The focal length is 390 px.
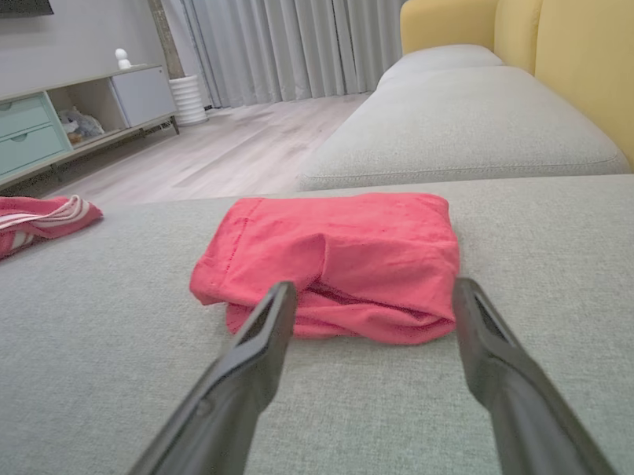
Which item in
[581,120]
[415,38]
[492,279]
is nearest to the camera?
[492,279]

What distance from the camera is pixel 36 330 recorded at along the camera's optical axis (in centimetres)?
31.5

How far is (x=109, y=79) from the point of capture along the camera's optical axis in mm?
2576

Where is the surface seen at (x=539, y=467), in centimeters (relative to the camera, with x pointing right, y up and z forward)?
(3.5, -3.6, 5.4)

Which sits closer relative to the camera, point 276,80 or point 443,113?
point 443,113

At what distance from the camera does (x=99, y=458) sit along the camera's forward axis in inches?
8.15

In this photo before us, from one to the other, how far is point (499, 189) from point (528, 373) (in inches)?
14.04

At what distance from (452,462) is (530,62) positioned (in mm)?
1653

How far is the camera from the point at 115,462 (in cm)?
20.3

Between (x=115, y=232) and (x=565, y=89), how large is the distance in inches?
42.02

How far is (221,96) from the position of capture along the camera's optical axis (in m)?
4.020

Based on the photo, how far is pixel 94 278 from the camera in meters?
0.367

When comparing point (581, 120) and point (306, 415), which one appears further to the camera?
point (581, 120)

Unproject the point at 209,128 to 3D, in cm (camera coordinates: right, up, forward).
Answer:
(-82.4, 84.6, 320.5)

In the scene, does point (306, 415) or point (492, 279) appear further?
point (492, 279)

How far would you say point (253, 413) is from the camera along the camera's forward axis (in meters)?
0.081

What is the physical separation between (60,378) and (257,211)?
166mm

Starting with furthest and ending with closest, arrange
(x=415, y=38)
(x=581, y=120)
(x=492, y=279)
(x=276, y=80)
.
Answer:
(x=276, y=80) > (x=415, y=38) > (x=581, y=120) > (x=492, y=279)

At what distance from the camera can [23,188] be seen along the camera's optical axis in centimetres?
239.4

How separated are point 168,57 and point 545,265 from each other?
363.2cm

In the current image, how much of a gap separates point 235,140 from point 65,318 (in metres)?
2.444

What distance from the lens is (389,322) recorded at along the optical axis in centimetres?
21.2

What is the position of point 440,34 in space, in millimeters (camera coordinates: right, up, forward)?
(805, 1325, 2512)
